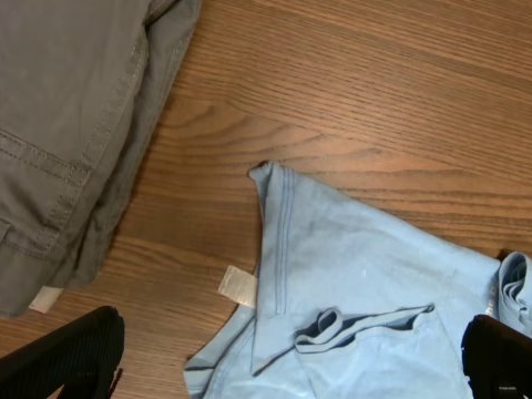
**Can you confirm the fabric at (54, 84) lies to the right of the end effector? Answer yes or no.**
No.

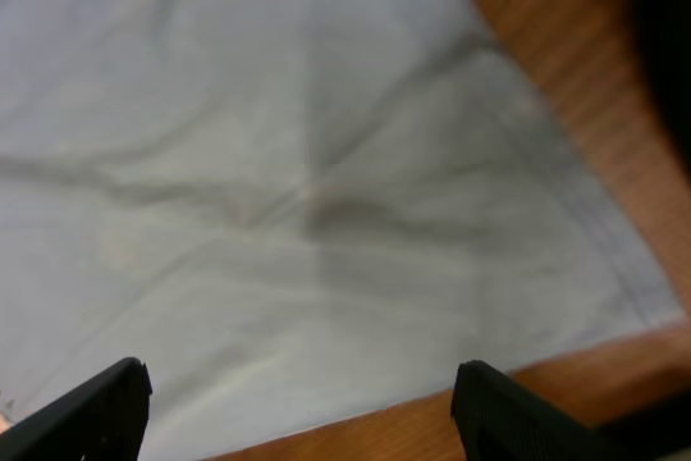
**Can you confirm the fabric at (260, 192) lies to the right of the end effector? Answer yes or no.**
No.

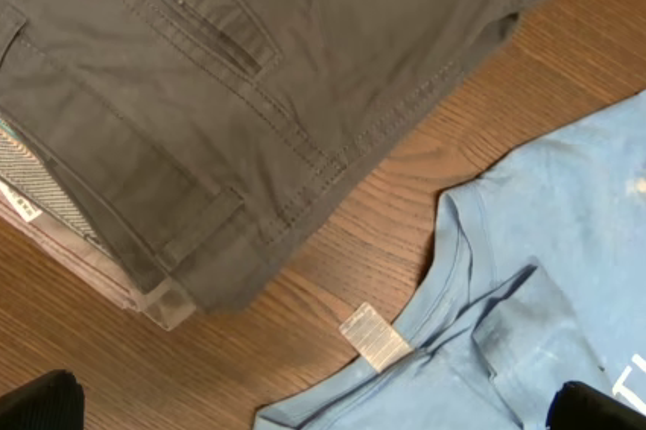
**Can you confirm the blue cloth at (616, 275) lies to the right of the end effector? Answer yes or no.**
Yes.

